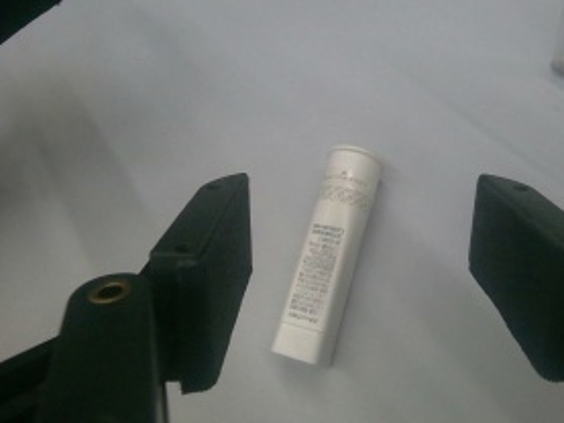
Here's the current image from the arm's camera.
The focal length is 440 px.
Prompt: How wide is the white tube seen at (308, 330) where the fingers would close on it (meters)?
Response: 0.021 m.

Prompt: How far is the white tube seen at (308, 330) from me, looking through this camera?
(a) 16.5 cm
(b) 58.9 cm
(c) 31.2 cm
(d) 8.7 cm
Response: a

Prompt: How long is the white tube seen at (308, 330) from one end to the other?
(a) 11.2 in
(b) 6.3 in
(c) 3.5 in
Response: c

